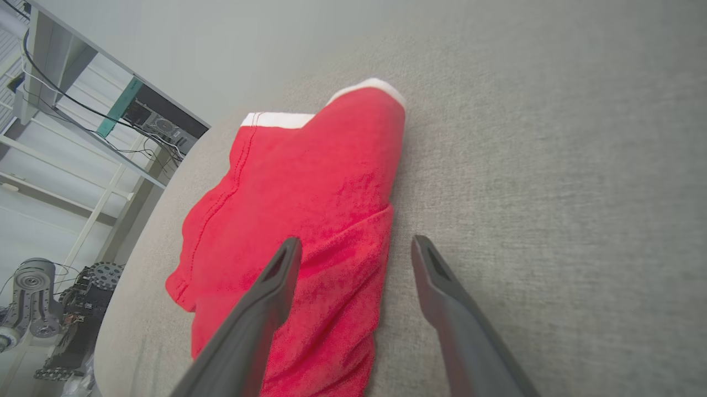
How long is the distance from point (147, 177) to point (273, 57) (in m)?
1.316

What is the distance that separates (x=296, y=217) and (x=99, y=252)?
2.453m

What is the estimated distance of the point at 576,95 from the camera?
0.112 meters

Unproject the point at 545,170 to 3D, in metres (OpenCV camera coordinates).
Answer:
(0.077, -0.020, 0.107)

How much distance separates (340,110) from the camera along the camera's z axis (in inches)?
5.70

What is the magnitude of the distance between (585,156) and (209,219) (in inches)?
8.73

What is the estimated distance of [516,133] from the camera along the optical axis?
0.123 metres

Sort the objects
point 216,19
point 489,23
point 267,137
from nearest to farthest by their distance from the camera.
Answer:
point 489,23
point 267,137
point 216,19

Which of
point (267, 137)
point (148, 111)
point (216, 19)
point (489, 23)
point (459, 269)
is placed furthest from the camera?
point (148, 111)

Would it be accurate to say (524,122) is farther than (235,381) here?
Yes

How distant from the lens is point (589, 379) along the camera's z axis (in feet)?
0.253

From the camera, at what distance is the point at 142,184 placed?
1.940 metres

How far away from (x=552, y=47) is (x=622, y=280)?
4.66 inches

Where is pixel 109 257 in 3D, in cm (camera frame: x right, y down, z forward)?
(-166.6, 25.3, 180.8)

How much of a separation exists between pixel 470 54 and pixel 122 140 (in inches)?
91.30

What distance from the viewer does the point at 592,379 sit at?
77 millimetres

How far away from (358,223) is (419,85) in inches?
4.82

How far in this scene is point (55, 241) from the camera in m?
1.698

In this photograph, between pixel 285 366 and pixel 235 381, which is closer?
pixel 235 381

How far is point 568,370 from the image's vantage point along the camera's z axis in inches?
3.19

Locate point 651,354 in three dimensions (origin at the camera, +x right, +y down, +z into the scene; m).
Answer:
(0.082, 0.037, 0.070)

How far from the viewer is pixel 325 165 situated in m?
0.137

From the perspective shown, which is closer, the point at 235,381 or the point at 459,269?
the point at 235,381
